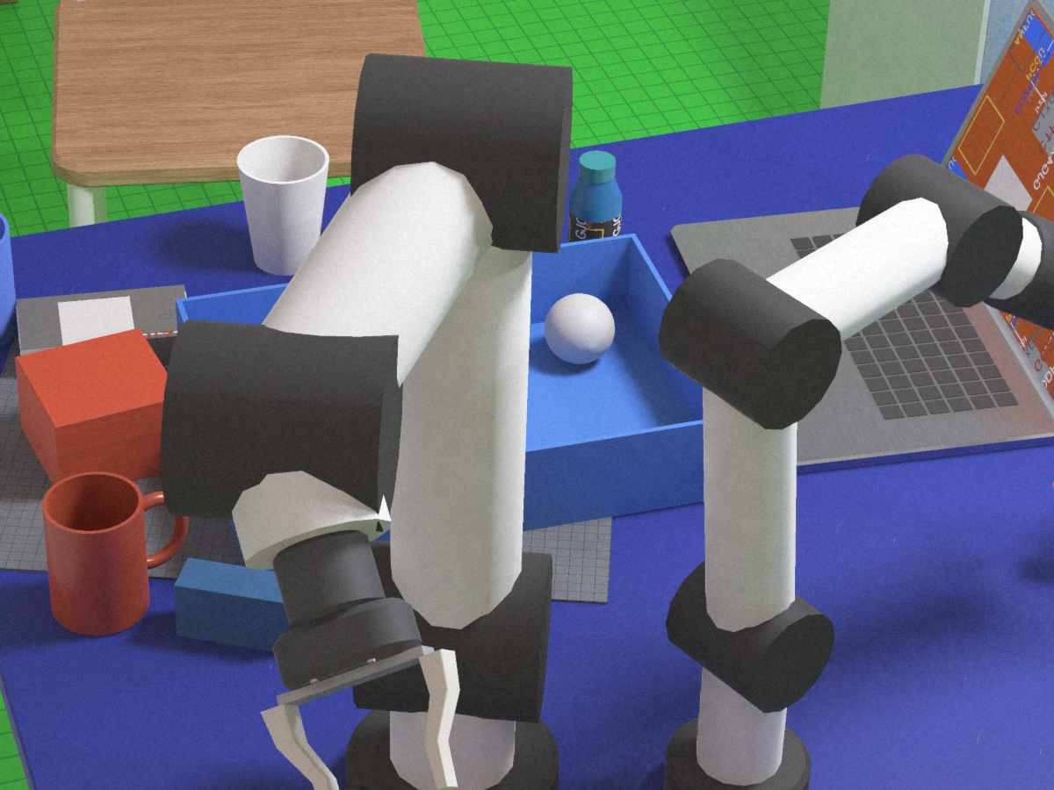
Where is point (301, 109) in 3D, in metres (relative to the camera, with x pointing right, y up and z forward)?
(-0.259, 0.329, 3.388)

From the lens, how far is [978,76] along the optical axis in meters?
3.438

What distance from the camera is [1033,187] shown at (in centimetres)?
241.5

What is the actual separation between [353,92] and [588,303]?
1.135 metres

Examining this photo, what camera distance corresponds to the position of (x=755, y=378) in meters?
1.700

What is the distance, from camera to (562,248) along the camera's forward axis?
238.6 cm

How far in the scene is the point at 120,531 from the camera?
6.737 ft

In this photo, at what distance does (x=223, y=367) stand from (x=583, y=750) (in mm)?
546

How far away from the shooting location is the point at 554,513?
2205mm

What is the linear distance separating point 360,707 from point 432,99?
43.8 cm

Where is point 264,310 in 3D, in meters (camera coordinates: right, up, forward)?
(-0.208, 0.067, 2.336)

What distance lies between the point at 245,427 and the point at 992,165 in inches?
42.48

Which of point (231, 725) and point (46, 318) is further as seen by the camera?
point (46, 318)

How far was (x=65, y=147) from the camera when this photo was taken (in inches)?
130.18

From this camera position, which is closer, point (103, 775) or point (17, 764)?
point (103, 775)

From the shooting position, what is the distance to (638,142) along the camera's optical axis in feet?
8.754

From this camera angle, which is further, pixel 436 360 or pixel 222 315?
pixel 222 315
